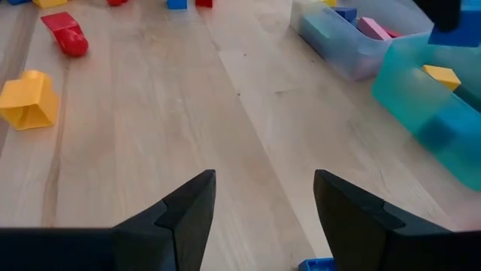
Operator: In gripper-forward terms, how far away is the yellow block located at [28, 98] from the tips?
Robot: 4.8 in
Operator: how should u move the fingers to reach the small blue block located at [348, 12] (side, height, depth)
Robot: Right: 6.0 in, up: 4.1 in and forward: 12.6 in
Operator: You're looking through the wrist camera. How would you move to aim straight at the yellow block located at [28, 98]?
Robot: Left: 8.0 in and up: 0.4 in
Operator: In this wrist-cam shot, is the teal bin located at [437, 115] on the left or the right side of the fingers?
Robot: Right
